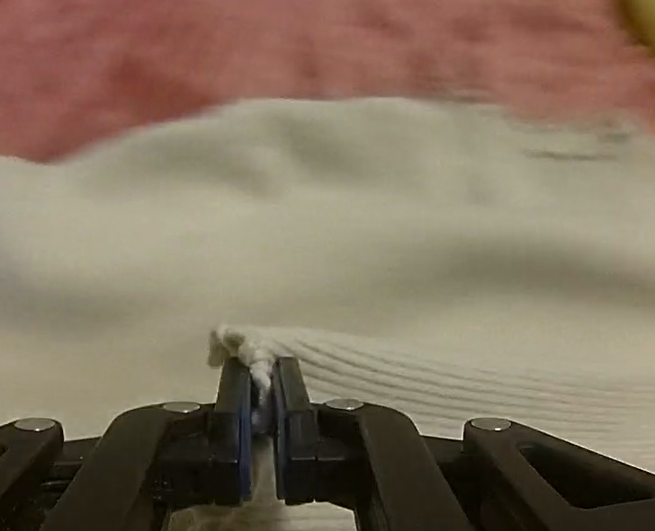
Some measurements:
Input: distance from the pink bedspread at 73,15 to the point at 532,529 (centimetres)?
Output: 33.7 centimetres
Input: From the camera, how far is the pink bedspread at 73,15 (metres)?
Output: 0.321 metres
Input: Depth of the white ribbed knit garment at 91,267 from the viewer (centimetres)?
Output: 21.9 centimetres
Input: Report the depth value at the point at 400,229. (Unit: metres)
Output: 0.249 metres
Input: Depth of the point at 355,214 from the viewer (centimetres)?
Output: 25.4 centimetres
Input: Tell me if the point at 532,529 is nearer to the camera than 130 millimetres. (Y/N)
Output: Y
